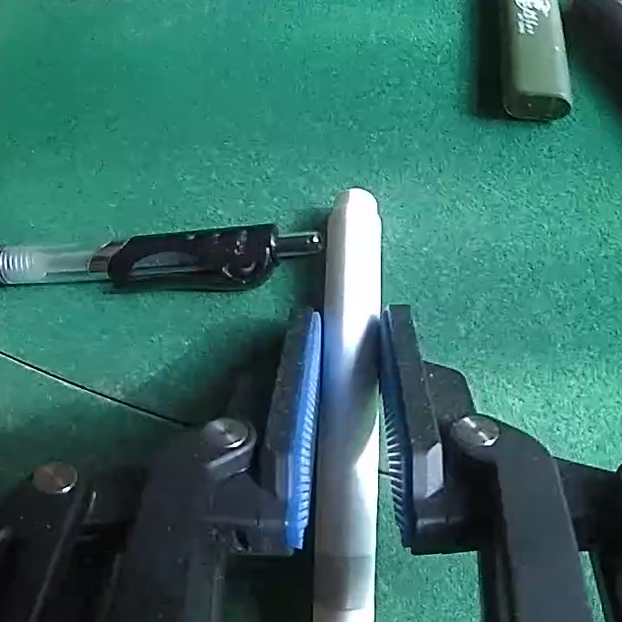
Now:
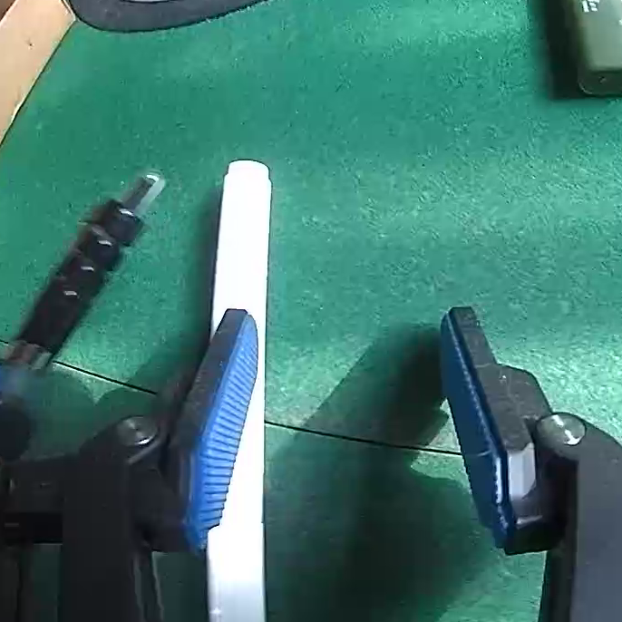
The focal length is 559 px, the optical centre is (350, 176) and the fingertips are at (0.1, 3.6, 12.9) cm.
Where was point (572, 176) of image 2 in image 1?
[484, 197]
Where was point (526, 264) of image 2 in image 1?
[426, 281]
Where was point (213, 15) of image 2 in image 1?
out of view
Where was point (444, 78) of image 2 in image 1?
[368, 81]
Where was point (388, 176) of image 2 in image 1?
[298, 176]
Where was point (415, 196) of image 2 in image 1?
[322, 199]
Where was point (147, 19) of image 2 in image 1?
out of view
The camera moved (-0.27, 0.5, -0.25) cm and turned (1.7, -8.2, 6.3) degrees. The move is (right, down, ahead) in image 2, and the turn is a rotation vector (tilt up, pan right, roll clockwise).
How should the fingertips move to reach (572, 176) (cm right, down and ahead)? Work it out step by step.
Match in image 1: (484, 197)
Lens distortion: large, but it mostly cancels out here
Without the rotation = (484, 197) rotated by (-1.7, 8.2, -6.3) degrees = (575, 195)
Shift in y = 195 - 176 = 19 px
Pixels from centre = 195 - 176 = 19 px
Depth = (focal length · move down - pixels from centre · move ahead) / shift = (559 · 0.5 - 19 · (-0.25)) / 19 = (279.5 - (-4.75)) / 19 = 284.25 / 19 = 15.0 cm
Right of the camera ≈ 6.3 cm
Down from the camera ≈ 0.0 cm
Offset = (right, down, depth) - fingertips = (6.3, 0.0, 15.0) - (0.1, 3.6, 12.9) = (6.2, -3.6, 2.1) cm
Between the fingers? no
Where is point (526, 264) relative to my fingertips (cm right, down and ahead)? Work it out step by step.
Match in image 1: (426, 281)
Lens distortion: small
Without the rotation = (426, 281) rotated by (-1.7, 8.2, -6.3) degrees = (523, 288)
Shift in y = 288 - 264 = 24 px
Pixels from centre = 288 - 176 = 112 px
Depth = (focal length · move down - pixels from centre · move ahead) / shift = (559 · 0.5 - 112 · (-0.25)) / 24 = (279.5 - (-28)) / 24 = 307.5 / 24 = 12.8 cm
Right of the camera ≈ 4.2 cm
Down from the camera ≈ 2.1 cm
Offset = (right, down, depth) - fingertips = (4.2, 2.1, 12.8) - (0.1, 3.6, 12.9) = (4.1, -1.5, -0.1) cm
Between the fingers? maybe
